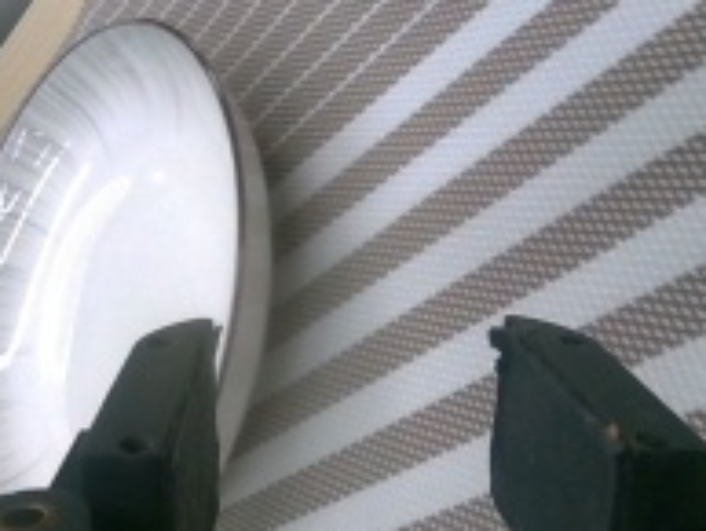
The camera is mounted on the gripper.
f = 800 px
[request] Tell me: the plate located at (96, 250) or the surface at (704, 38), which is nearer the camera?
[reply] The surface at (704, 38) is in front.
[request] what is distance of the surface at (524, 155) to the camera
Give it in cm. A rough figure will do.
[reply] The camera is 18 centimeters from the surface at (524, 155).
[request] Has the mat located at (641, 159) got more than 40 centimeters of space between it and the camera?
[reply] No
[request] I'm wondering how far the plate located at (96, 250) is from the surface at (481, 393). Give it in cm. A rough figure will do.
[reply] Roughly 17 centimeters.
